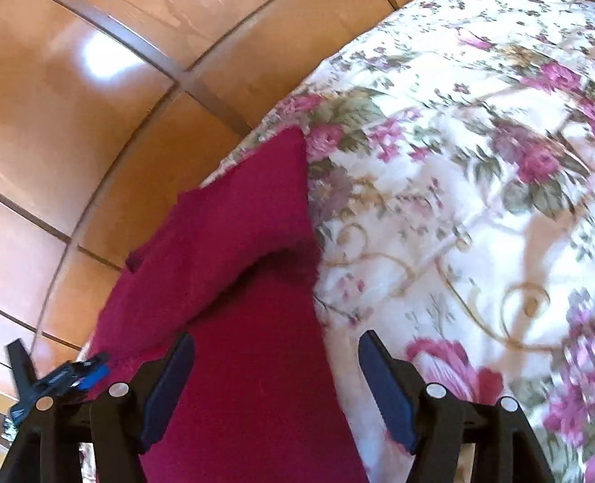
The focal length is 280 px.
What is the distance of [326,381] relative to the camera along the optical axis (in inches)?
5.42

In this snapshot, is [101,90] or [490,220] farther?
[101,90]

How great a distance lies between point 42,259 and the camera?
411 millimetres

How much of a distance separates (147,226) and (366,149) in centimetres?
42.6

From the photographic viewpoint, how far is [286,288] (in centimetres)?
18.7

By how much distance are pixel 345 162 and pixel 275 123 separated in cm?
15.7

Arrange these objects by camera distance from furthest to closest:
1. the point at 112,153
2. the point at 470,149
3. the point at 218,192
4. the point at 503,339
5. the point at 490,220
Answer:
the point at 112,153 → the point at 218,192 → the point at 470,149 → the point at 490,220 → the point at 503,339

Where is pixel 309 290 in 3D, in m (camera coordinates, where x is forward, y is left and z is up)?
(0.182, -0.008, -0.032)

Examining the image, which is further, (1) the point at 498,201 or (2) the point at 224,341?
(2) the point at 224,341

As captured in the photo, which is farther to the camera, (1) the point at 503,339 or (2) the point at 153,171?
(2) the point at 153,171

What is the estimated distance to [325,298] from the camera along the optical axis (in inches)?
6.83

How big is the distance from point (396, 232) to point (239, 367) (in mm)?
130

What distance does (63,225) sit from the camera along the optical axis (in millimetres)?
399

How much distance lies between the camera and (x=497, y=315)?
102 mm

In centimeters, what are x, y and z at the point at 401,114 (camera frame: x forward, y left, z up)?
(21.7, -9.3, 11.4)

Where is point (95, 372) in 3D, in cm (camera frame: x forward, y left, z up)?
(26.0, 26.1, -16.7)

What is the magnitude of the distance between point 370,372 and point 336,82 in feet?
1.06

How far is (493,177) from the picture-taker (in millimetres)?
136

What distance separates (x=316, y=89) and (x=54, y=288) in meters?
0.68

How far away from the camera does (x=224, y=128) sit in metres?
0.42

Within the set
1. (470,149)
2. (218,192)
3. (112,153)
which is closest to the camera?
(470,149)

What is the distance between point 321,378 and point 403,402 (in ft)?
0.26

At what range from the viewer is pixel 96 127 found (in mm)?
337
